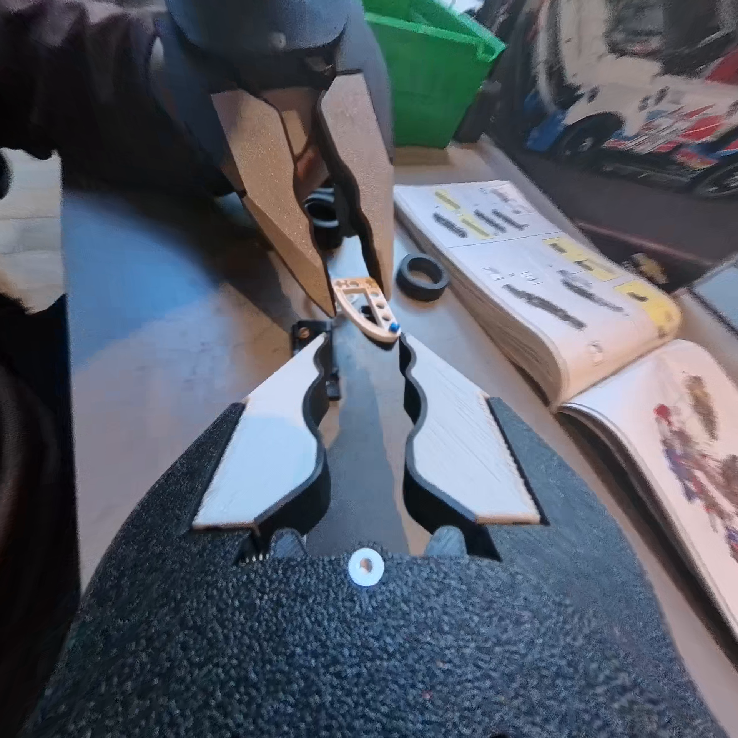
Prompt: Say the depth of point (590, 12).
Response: 12.9 inches.

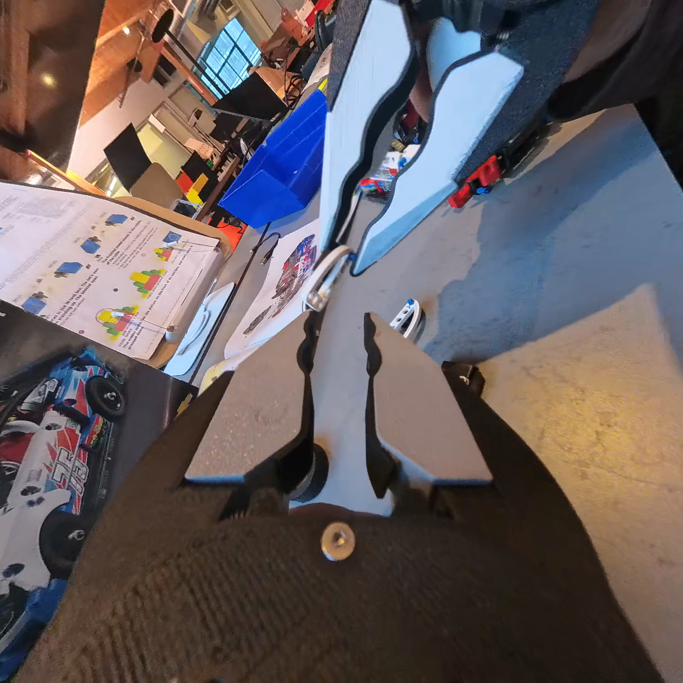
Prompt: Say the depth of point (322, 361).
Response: 11.2 inches.

